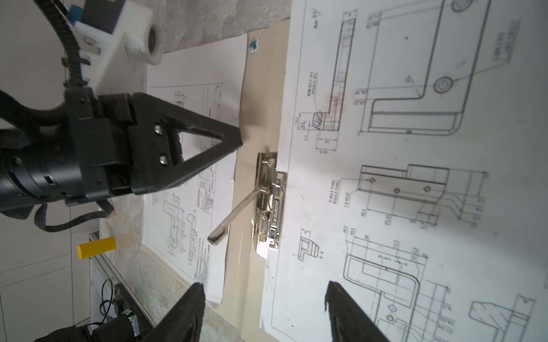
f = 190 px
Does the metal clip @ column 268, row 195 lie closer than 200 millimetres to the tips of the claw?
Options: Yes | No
Yes
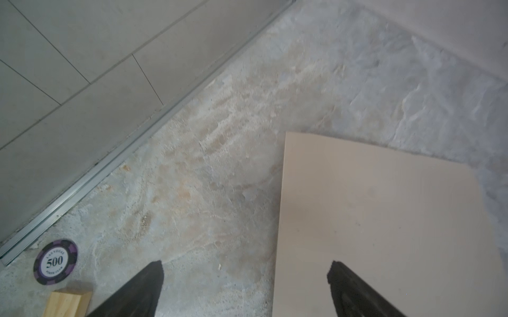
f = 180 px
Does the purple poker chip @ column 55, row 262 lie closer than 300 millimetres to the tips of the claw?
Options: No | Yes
Yes
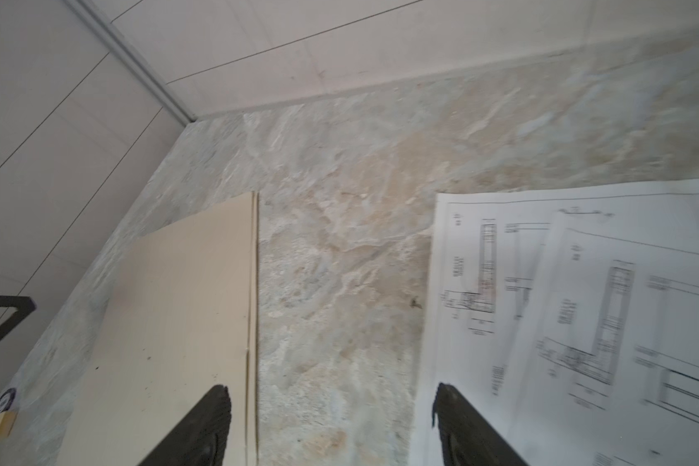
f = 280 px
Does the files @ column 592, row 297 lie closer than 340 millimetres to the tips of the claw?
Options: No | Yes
Yes
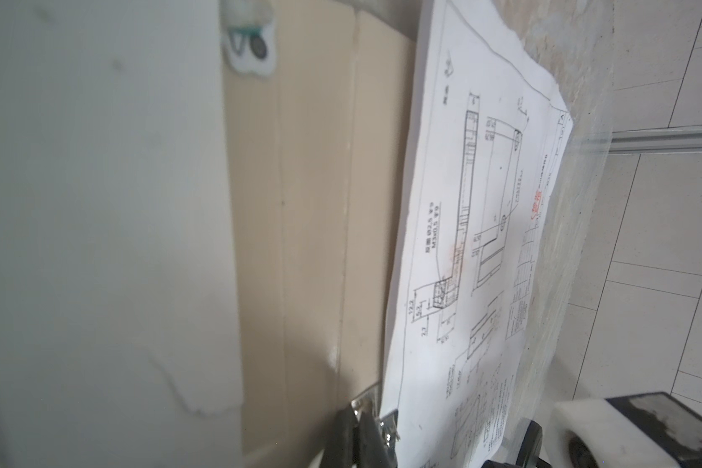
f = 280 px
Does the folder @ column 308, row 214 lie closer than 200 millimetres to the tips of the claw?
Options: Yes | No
Yes
